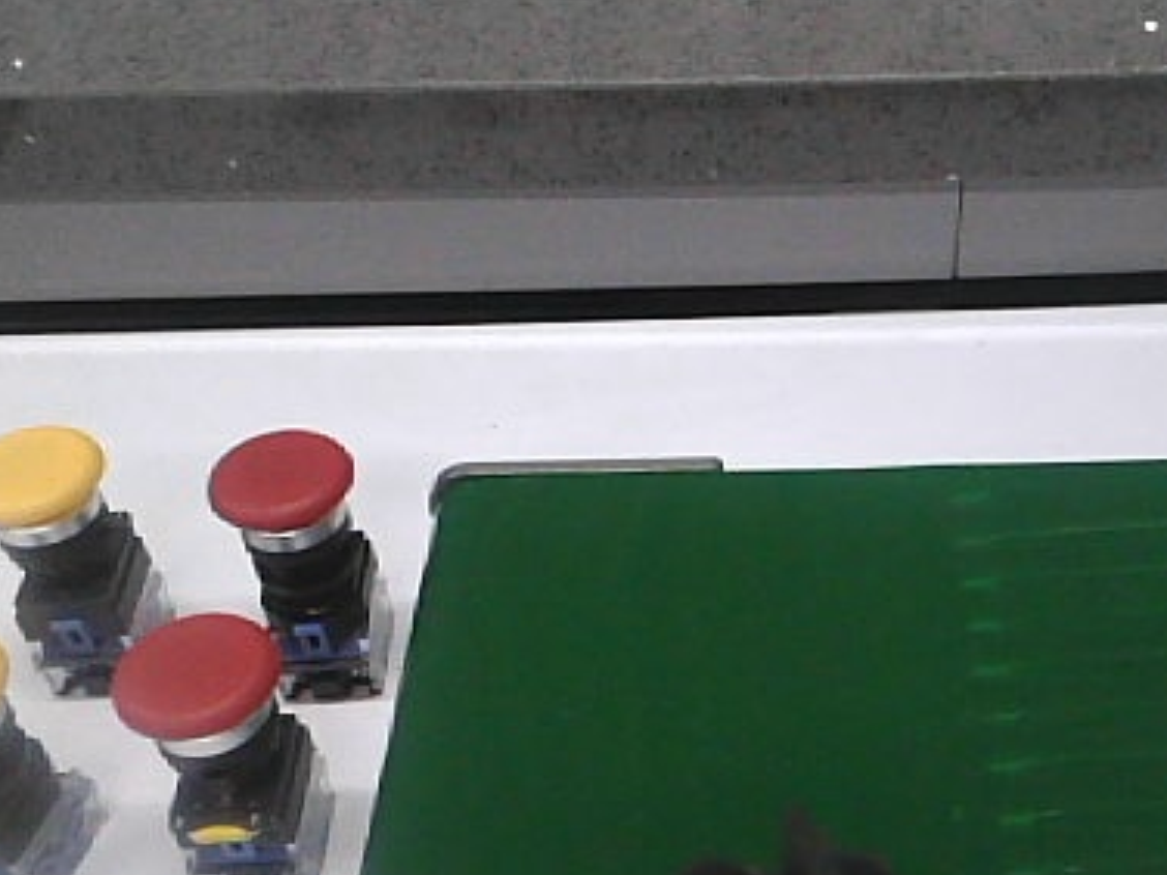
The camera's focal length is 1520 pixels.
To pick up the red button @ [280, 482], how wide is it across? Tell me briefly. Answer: Probably around 1.4 in.
